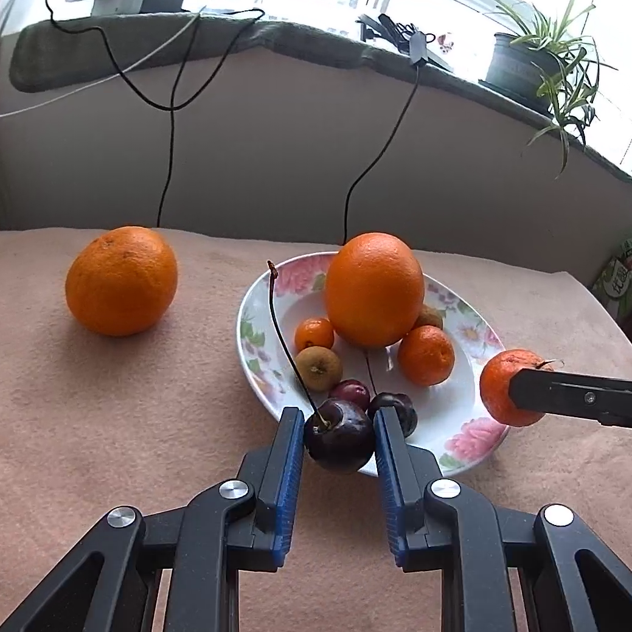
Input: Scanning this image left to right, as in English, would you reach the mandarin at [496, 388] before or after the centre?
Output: After.
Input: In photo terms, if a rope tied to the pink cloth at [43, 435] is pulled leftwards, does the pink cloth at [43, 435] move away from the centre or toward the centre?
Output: Away from the centre.
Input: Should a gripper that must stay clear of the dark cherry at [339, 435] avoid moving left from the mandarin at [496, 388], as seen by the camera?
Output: Yes.
